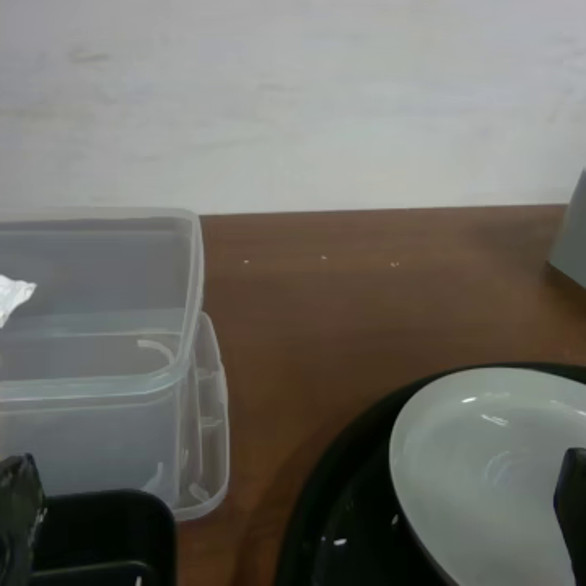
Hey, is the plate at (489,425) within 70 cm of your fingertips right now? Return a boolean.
True
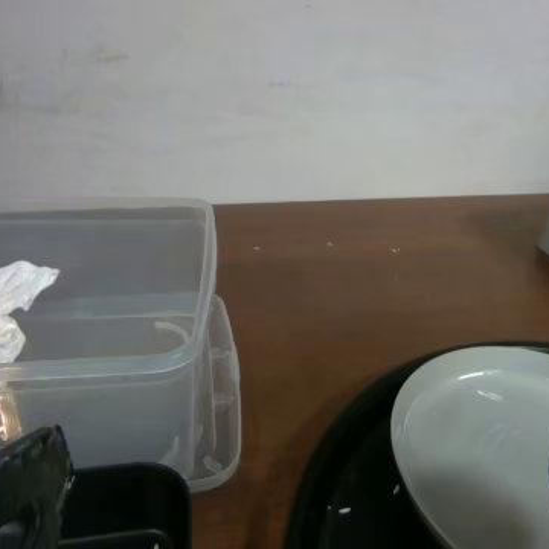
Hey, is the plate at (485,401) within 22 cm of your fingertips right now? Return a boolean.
False
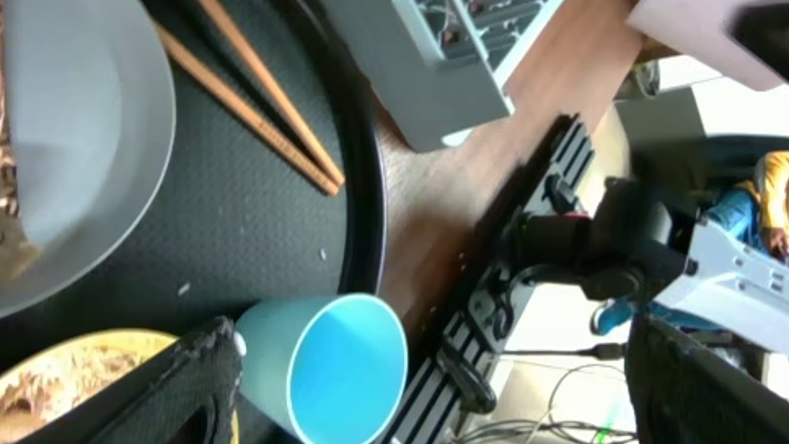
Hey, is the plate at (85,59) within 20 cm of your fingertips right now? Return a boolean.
False
